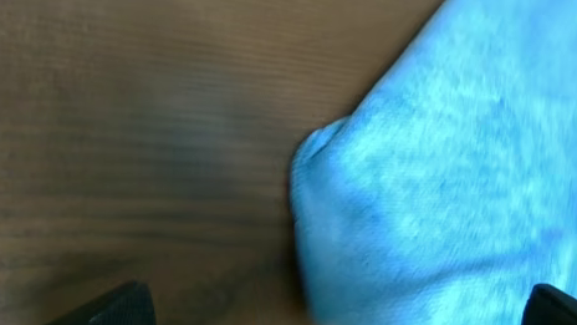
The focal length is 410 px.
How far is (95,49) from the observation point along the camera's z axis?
18.1cm

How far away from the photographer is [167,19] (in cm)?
19.8

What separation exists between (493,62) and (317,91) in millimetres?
141

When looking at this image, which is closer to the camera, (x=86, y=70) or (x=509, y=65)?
(x=86, y=70)

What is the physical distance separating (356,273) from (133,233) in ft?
0.303

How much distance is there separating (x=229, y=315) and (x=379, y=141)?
108mm

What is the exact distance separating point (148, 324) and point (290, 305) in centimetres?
8.0

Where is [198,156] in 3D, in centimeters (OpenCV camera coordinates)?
(-3.8, -0.3, 17.9)

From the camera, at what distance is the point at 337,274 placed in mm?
175

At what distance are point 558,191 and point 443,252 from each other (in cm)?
11.9

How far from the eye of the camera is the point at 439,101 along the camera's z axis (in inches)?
9.09

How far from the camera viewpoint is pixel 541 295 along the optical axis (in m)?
0.082

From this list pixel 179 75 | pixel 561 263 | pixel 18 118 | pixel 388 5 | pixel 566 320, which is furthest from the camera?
pixel 388 5

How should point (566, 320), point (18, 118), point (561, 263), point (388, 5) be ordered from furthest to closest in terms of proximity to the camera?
1. point (388, 5)
2. point (561, 263)
3. point (18, 118)
4. point (566, 320)

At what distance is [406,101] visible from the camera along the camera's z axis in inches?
8.69

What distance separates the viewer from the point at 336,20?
0.238 m

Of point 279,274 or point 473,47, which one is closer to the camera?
point 279,274

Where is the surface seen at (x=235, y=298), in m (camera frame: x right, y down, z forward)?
(-0.020, 0.053, 0.163)

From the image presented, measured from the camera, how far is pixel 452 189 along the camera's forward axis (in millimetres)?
213

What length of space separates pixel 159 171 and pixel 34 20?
8.1cm

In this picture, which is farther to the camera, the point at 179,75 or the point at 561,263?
the point at 561,263

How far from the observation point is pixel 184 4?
0.673ft

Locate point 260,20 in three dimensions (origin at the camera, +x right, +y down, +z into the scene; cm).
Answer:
(-1.4, -7.6, 21.8)
